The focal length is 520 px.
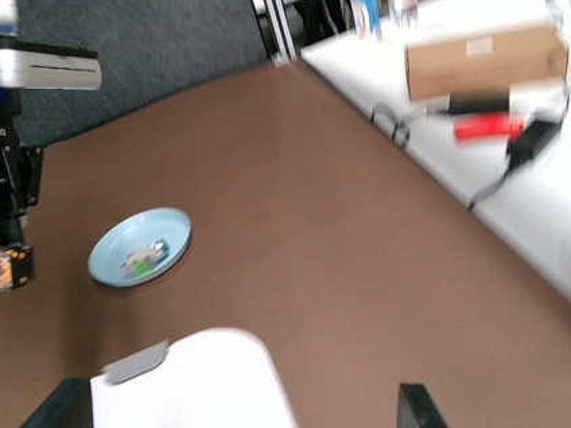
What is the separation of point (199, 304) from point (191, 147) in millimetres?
501

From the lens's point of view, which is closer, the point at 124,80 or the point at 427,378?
the point at 427,378

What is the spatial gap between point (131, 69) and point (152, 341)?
92.1 centimetres

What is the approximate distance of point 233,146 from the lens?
1.127 meters

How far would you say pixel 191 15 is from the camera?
4.566ft

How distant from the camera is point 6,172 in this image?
0.417 metres

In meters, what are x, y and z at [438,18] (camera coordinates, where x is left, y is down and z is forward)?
(-0.408, -0.523, 1.377)

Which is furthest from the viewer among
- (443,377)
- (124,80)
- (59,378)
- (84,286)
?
(124,80)

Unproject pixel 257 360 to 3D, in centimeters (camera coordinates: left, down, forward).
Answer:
(2.5, 13.0, 46.6)

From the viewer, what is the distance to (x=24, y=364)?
0.772 m

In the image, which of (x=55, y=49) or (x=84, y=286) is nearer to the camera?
(x=55, y=49)

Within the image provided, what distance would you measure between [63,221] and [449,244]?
2.504 feet

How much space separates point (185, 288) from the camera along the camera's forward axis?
0.808m

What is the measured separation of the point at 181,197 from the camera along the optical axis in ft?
3.344

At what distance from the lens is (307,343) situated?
26.08 inches

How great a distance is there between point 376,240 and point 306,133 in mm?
381

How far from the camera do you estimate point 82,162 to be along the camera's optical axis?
4.164ft

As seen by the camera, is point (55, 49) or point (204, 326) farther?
point (204, 326)

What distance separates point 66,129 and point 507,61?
3.714 ft

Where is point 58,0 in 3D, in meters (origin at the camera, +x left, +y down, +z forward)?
(0.569, -0.535, 1.287)

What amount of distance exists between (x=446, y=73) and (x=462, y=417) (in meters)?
0.703

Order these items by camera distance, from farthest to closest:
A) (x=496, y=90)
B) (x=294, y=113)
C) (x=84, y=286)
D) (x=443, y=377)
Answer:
(x=294, y=113) > (x=496, y=90) > (x=84, y=286) > (x=443, y=377)

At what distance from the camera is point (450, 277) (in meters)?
0.685
